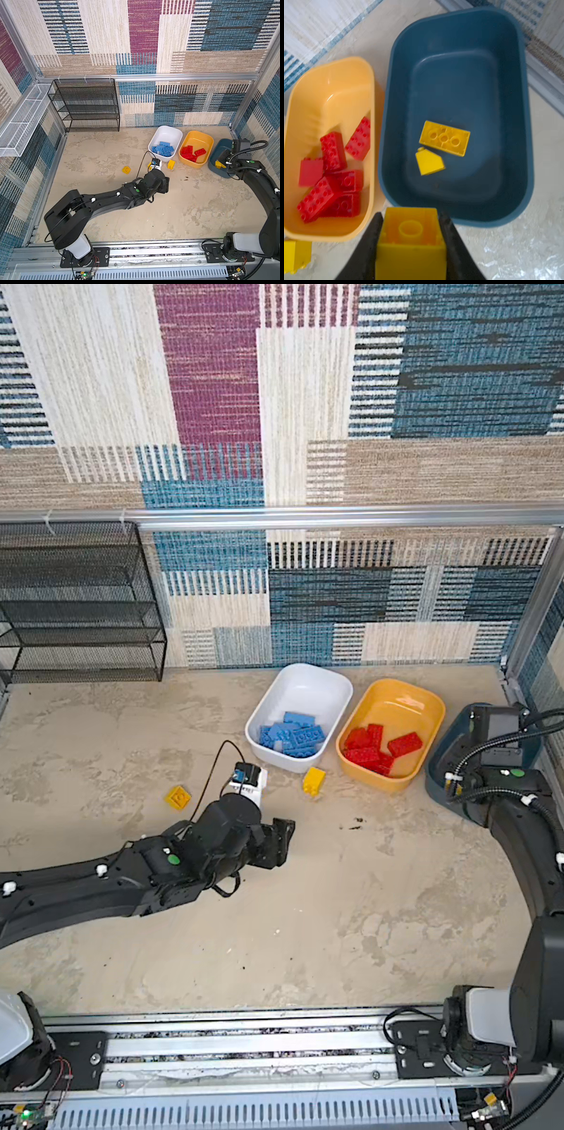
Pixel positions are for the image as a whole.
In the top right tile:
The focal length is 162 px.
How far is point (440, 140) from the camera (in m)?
0.226
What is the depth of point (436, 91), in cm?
26.7
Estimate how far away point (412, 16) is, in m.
0.322
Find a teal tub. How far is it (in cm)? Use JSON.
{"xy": [456, 74], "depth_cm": 26.2}
